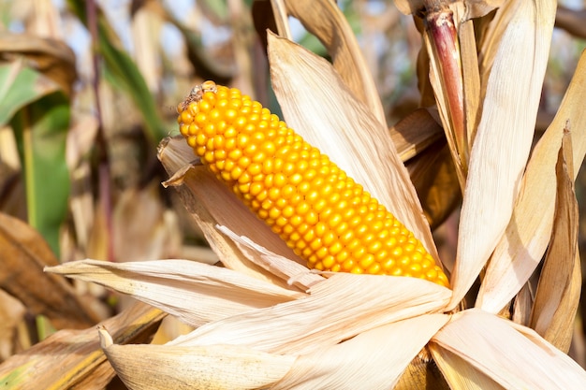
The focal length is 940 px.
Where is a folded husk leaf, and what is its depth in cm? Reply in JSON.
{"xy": [324, 315], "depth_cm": 47.6}
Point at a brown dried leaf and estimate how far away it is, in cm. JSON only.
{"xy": [344, 130], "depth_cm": 54.5}
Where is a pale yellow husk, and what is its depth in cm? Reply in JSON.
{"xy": [181, 286], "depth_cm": 50.7}
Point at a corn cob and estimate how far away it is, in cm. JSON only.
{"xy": [299, 188], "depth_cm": 49.9}
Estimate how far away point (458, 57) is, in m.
0.535
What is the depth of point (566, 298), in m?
0.471
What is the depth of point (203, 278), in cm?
50.0
